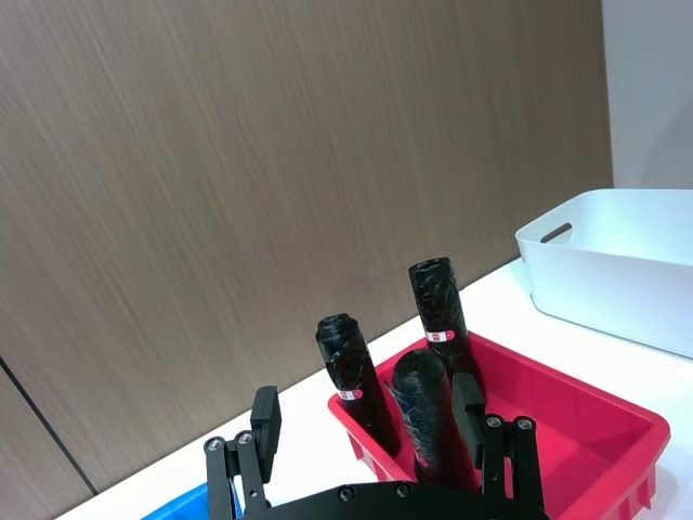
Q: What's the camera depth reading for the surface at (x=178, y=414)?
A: 54.4cm
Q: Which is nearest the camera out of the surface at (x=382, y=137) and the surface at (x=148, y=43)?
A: The surface at (x=148, y=43)
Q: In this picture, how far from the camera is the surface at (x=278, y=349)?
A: 59.3cm
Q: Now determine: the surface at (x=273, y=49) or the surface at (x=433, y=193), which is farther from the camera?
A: The surface at (x=433, y=193)
